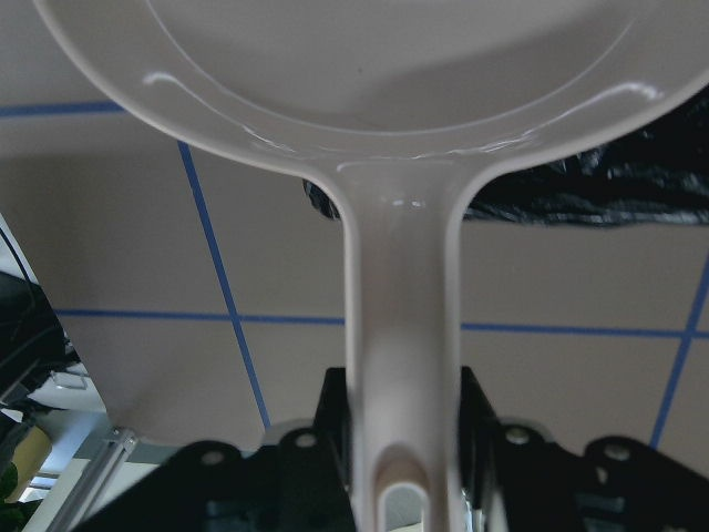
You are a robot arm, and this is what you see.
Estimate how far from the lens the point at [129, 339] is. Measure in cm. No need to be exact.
About 64cm from the camera.

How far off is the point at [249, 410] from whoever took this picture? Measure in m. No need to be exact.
The depth is 0.68m.

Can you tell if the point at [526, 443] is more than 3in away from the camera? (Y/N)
Y

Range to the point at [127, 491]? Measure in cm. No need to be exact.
It's 9cm away.

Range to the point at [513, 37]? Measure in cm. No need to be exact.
It's 19cm away.

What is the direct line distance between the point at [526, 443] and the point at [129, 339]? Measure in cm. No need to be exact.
About 63cm.

